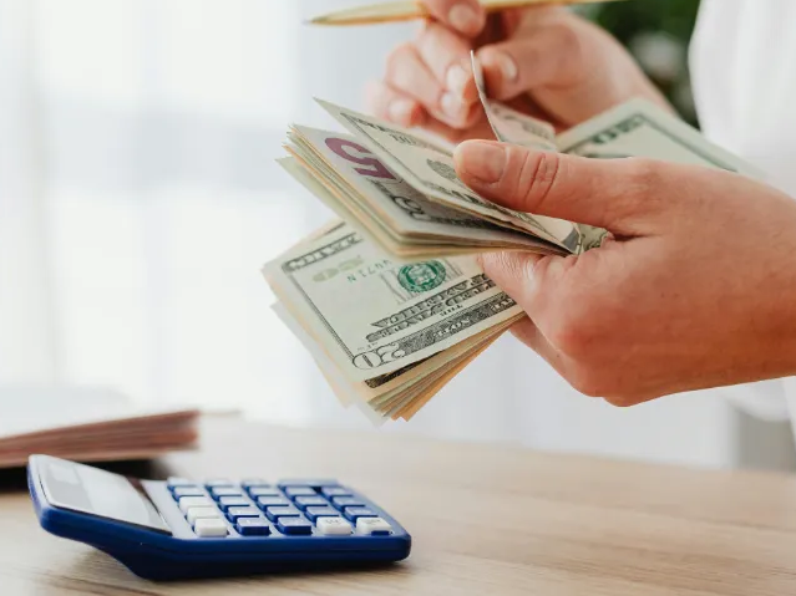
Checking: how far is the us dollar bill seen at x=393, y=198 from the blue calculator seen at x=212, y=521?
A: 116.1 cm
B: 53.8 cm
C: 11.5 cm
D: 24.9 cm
C
